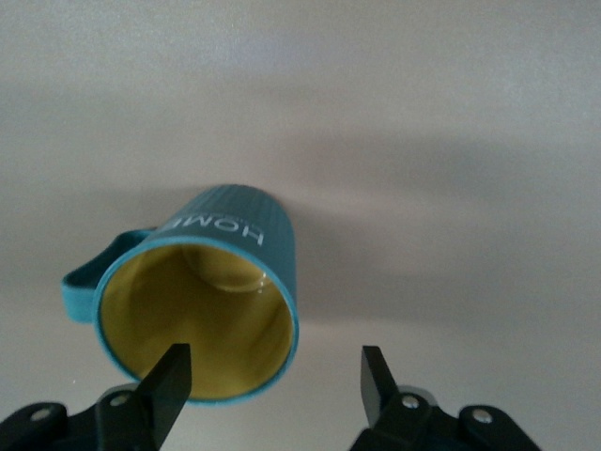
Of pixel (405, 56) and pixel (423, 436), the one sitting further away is pixel (405, 56).
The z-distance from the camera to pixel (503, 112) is 8.3 in.
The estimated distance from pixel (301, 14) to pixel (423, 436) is 7.9 in.
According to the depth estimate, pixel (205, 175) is 8.9 in from the camera.
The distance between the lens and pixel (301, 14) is 7.7 in.
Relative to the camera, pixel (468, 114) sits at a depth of 8.4 in.
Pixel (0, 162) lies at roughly 8.7 in from the camera.
